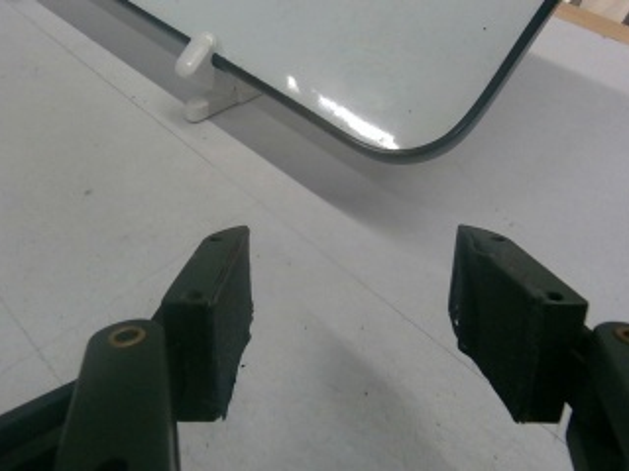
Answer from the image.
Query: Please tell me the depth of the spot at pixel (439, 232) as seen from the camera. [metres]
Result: 0.177 metres
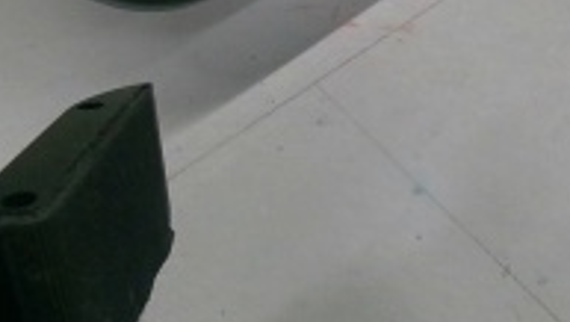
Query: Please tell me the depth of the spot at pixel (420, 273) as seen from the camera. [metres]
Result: 0.147 metres
